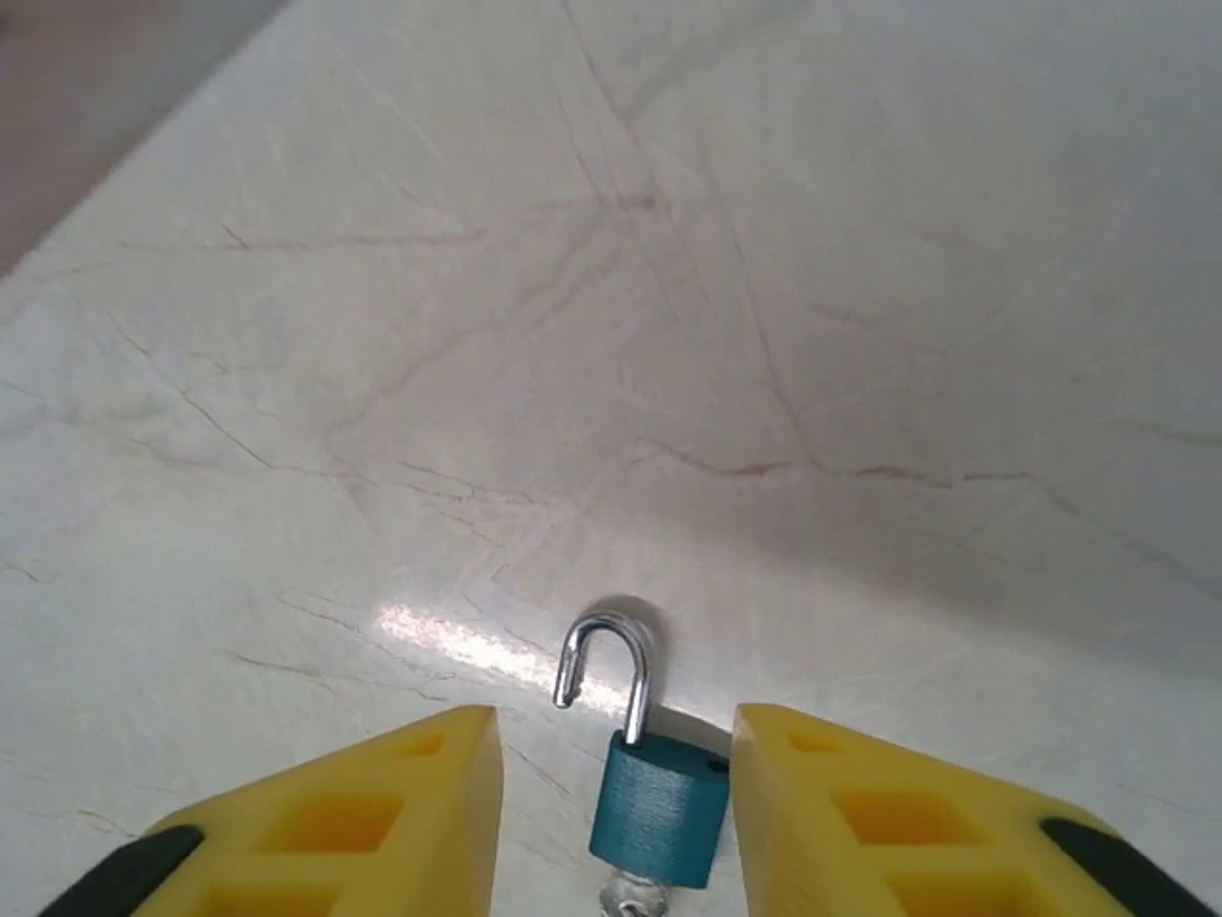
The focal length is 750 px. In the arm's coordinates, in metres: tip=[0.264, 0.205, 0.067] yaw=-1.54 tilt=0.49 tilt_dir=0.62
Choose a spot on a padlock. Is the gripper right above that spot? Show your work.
Padlock: pixel (659, 812)
Spot straight below the gripper: (695, 624)
Gap right in the picture ≈ -0.006 m
Gap up in the picture ≈ -0.035 m
Picture right, in the arm's axes = (cos(yaw), sin(yaw)) = (cos(-1.54), sin(-1.54)) = (0.031, -1.000)
Picture up, in the arm's axes = (-sin(yaw), cos(yaw)) = (1.000, 0.031)
Move = gap right × picture right + gap up × picture up = -0.006 × (0.031, -1.000) + (-0.035) × (1.000, 0.031) = (-0.035, 0.005) m
New position = tip + move = (0.264, 0.205) + (-0.035, 0.005) = (0.229, 0.210) m
Distance to move = √((-0.035)² + 0.005²) = 0.035 m
Lined up (within 0.02 m)? 0.035 ≥ 0.02, so no
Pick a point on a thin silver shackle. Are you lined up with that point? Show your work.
Thin silver shackle: pixel (615, 665)
Spot straight below the gripper: (695, 624)
Gap right in the picture ≈ -0.017 m
Gap up in the picture ≈ -0.010 m
Picture right, in the arm's axes = (cos(yaw), sin(yaw)) = (cos(-1.54), sin(-1.54)) = (0.031, -1.000)
Picture up, in the arm's axes = (-sin(yaw), cos(yaw)) = (1.000, 0.031)
Move = gap right × picture right + gap up × picture up = -0.017 × (0.031, -1.000) + (-0.010) × (1.000, 0.031) = (-0.011, 0.017) m
New position = tip + move = (0.264, 0.205) + (-0.011, 0.017) = (0.253, 0.222) m
Distance to move = √((-0.011)² + 0.017²) = 0.02025 m
Lined up (within 0.02 m)? 0.02025 ≥ 0.02, so no
